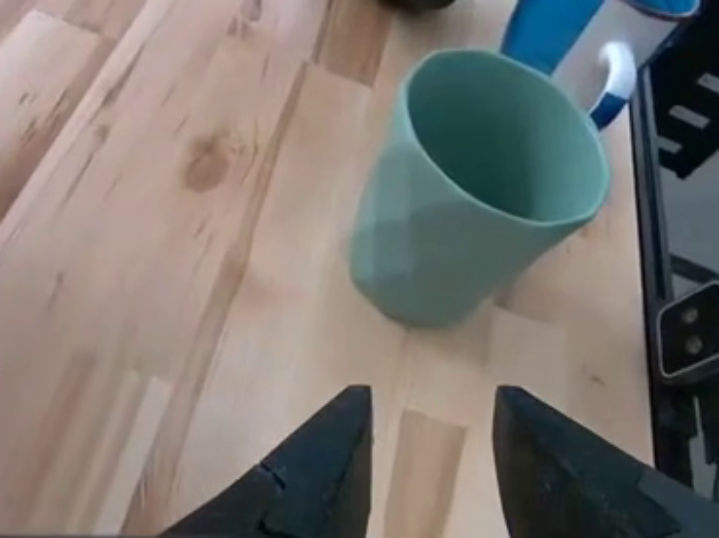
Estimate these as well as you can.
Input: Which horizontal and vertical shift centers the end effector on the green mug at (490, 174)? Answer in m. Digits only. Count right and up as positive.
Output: (+0.039, +0.012)
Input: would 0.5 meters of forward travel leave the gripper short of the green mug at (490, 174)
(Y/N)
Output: N
